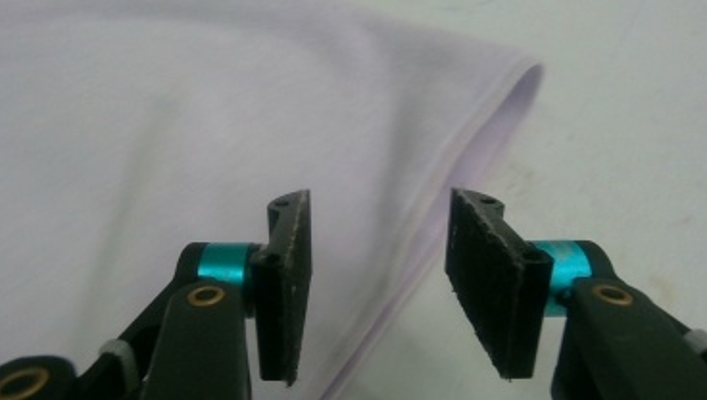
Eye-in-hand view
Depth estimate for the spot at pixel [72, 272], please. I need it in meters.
roughly 0.148 meters
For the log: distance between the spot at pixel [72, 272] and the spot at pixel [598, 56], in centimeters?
roughly 25.6 centimeters
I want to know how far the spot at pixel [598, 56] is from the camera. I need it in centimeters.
roughly 21.5 centimeters
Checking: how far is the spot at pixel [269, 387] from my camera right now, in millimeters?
roughly 124 millimeters
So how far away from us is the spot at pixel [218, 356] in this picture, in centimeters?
roughly 5.4 centimeters
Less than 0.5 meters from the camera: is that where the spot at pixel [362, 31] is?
yep
